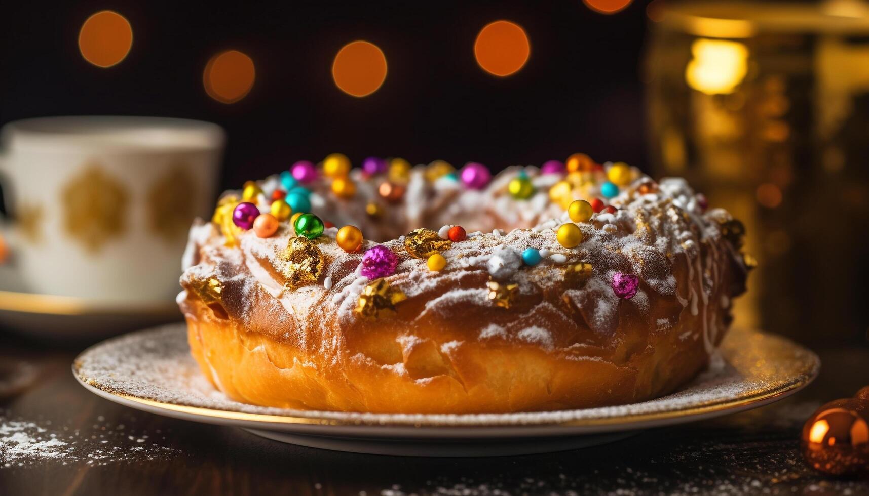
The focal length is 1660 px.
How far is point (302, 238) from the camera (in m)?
0.591
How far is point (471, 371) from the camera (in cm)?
55.9
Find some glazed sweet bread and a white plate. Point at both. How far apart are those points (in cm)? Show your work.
Glazed sweet bread: pixel (460, 286), depth ≈ 56.4 cm
White plate: pixel (396, 434), depth ≈ 53.4 cm
Gap in the image plane ≈ 5.1 cm
Depth gap = 56.4 − 53.4 = 3.0 cm
Distance = √(gap in the image plane² + depth gap²) = √(5.1² + 3.0²) = 5.9 cm
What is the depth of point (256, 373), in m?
0.588
